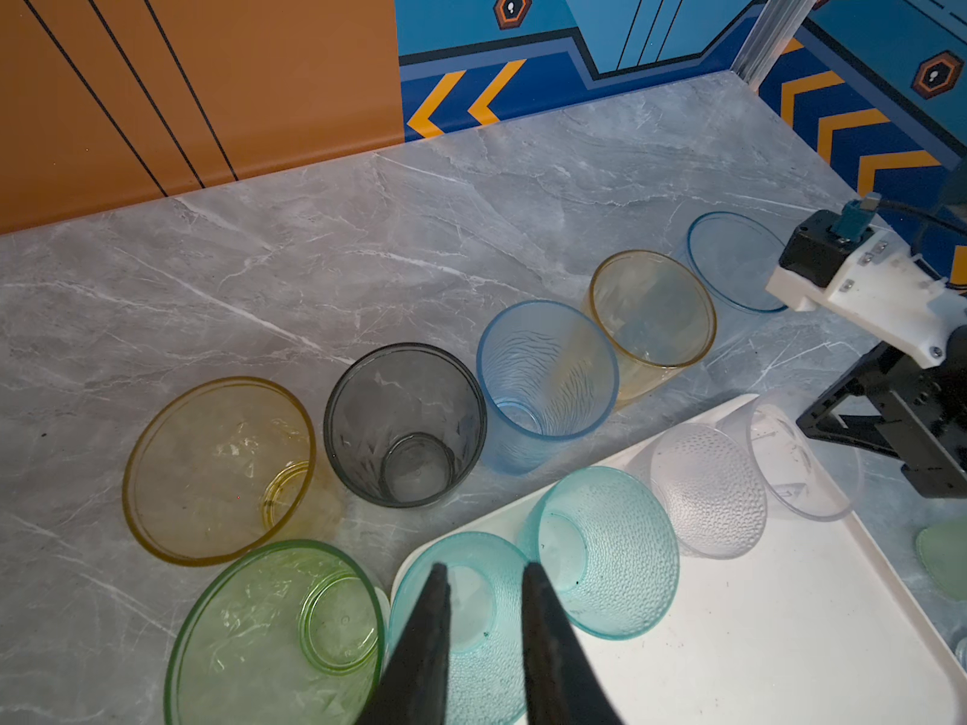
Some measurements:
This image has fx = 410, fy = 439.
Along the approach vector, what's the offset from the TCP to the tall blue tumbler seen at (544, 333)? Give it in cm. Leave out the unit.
17.8
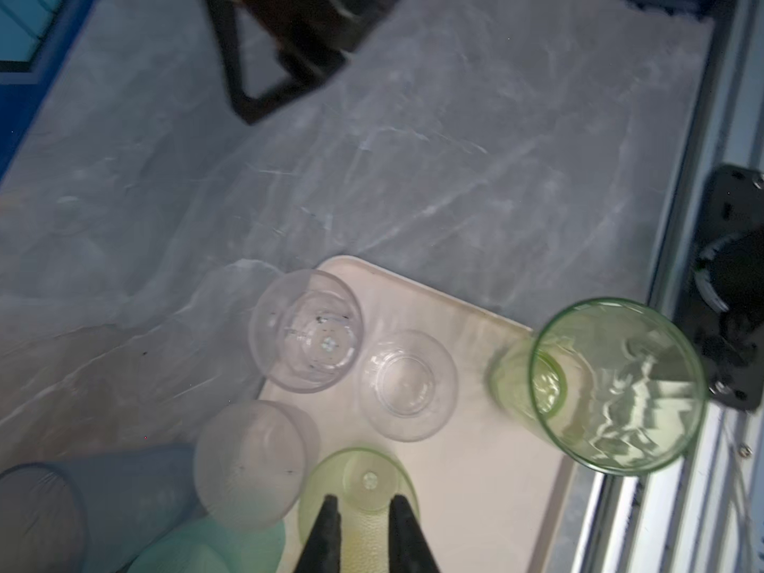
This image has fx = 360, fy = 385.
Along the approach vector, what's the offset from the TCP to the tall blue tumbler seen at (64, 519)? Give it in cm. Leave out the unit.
7.5
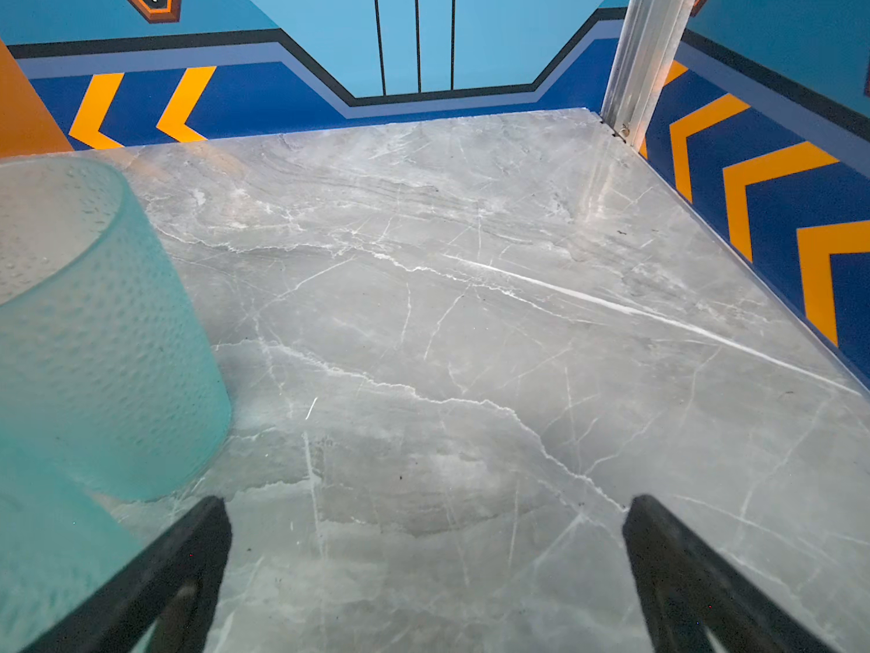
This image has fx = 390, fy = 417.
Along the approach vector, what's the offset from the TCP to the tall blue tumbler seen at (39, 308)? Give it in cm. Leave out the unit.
2.5
